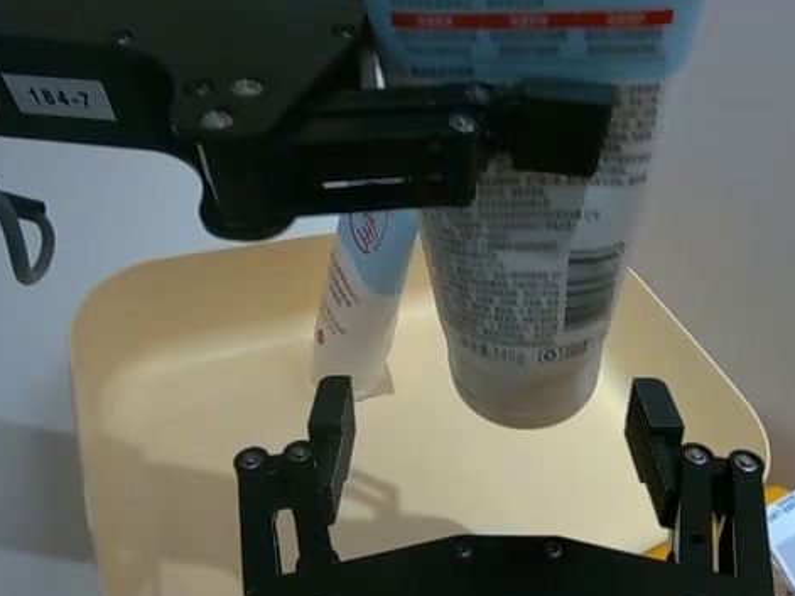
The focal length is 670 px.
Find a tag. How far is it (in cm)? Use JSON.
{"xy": [58, 95], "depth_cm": 13.2}
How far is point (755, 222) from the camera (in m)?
0.38
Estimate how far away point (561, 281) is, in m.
0.16
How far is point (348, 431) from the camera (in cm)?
15.9
